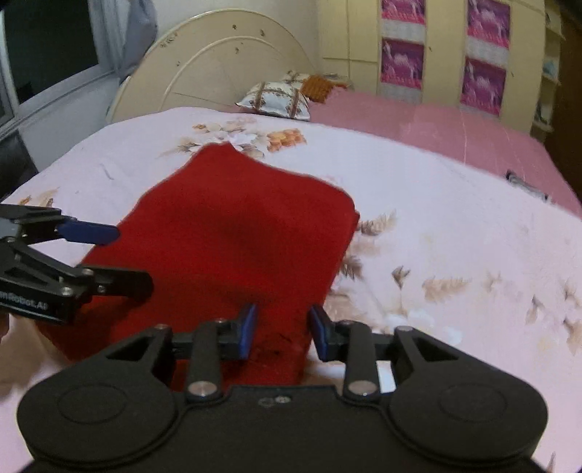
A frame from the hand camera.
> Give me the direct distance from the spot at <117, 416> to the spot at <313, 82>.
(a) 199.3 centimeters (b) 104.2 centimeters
(a)
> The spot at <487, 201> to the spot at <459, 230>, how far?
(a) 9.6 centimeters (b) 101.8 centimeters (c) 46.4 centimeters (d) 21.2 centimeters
(a)
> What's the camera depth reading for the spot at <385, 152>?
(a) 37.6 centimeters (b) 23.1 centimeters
(a)
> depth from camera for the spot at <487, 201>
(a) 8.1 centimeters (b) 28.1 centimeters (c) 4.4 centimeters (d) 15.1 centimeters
(b)
